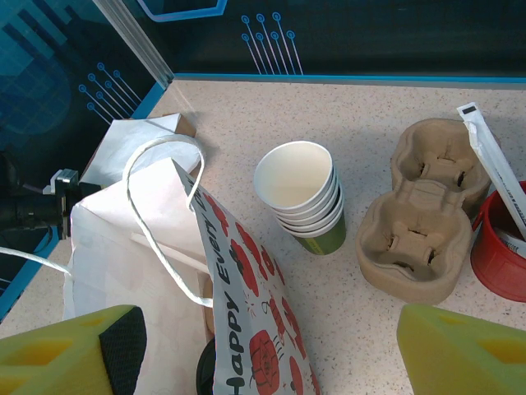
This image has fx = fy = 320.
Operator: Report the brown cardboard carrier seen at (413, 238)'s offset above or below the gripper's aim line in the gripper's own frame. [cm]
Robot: You'd move 13.2 cm down.
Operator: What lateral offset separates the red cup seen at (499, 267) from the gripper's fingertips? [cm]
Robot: It comes to 23.9 cm to the right.
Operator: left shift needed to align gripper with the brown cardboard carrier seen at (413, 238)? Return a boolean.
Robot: False
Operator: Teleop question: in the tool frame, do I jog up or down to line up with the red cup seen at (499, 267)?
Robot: You'd move down.
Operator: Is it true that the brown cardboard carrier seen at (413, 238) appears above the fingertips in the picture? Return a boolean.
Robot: True.
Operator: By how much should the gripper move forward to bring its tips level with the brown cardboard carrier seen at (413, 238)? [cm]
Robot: Something like 24.8 cm.
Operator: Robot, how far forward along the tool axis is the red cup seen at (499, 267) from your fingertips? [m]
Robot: Estimated 0.195 m.
